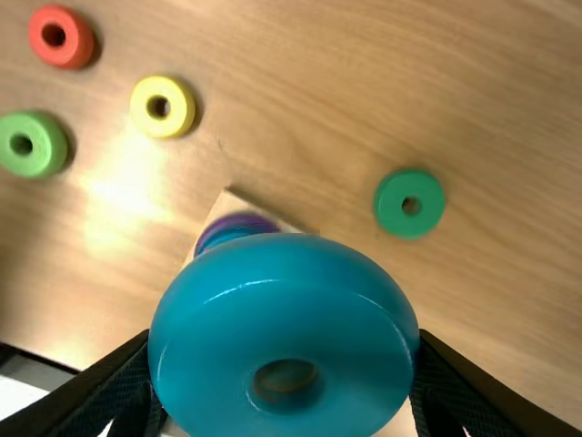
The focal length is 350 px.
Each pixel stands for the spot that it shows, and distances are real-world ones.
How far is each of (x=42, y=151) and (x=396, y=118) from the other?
0.28 m

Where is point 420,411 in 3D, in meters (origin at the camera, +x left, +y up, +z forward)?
(-0.031, -0.044, 0.081)

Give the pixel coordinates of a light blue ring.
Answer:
[281, 283]

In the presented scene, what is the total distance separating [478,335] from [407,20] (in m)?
0.29

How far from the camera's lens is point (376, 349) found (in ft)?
0.25

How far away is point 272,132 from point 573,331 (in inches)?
13.58

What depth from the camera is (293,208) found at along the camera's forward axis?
30.6cm

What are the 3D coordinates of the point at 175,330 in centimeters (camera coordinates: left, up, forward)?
(2.2, -2.3, 7.2)

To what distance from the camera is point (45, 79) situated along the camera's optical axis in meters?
0.28

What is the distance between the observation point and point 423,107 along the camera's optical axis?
0.29m

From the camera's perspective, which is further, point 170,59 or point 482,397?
point 170,59

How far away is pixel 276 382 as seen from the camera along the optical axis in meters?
0.09

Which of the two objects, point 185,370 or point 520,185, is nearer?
point 185,370

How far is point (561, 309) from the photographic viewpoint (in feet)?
1.09

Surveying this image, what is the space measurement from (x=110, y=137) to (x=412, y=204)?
0.840 feet

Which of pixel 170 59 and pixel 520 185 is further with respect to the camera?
pixel 520 185

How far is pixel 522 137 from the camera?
0.29 m

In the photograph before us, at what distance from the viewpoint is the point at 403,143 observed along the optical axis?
293mm
